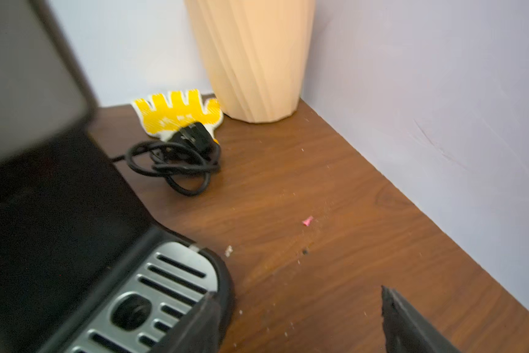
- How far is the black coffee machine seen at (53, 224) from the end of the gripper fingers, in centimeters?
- roughly 13.9 centimeters
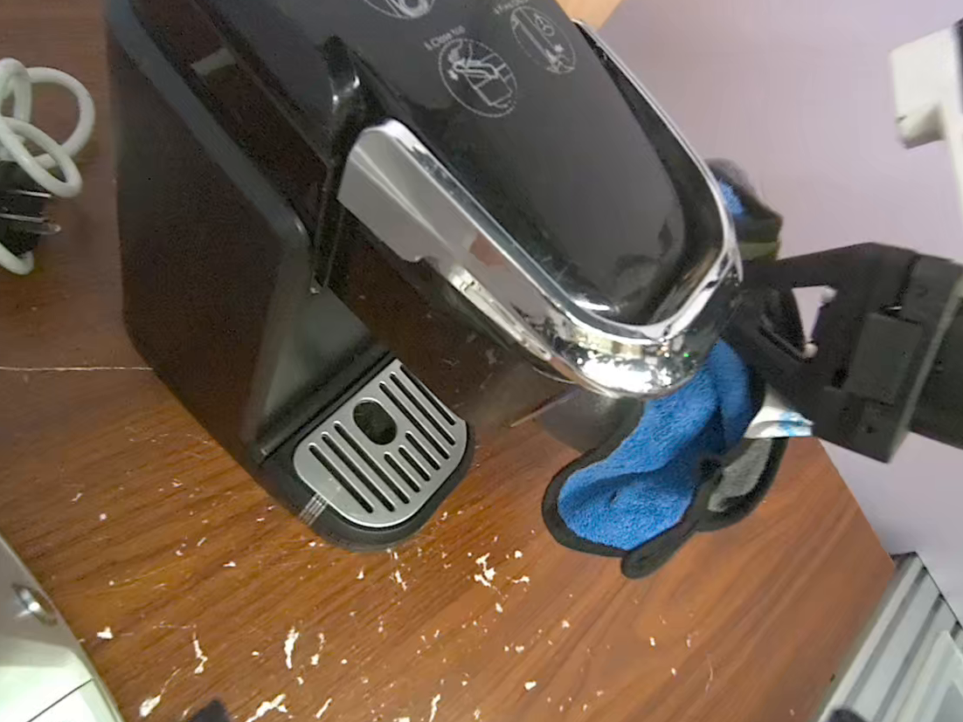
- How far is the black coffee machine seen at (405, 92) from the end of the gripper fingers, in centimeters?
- roughly 12.8 centimeters
